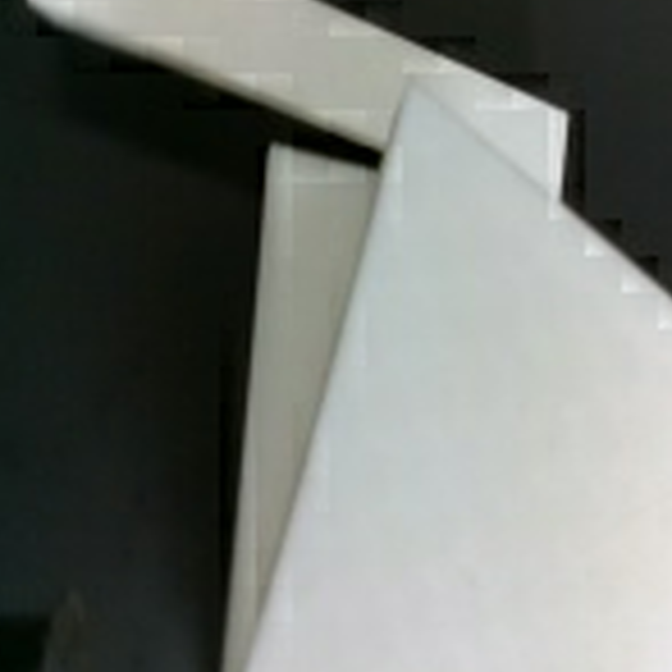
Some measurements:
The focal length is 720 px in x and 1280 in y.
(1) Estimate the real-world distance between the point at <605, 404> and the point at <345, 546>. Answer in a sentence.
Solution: The point at <605, 404> and the point at <345, 546> are 3.7 cm apart.
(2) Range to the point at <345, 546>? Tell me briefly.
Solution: The scene depth at the point at <345, 546> is 9.6 cm.
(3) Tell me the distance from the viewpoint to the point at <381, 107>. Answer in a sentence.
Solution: The distance from the camera to the point at <381, 107> is 22.8 cm.
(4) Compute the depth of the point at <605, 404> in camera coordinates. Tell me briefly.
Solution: The point at <605, 404> is at a depth of 9.6 cm.
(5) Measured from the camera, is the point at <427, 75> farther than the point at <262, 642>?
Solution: yes
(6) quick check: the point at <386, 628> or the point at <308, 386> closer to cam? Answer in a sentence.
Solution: Of the point at <308, 386> and the point at <386, 628>, the one nearer the lens is the point at <386, 628>.
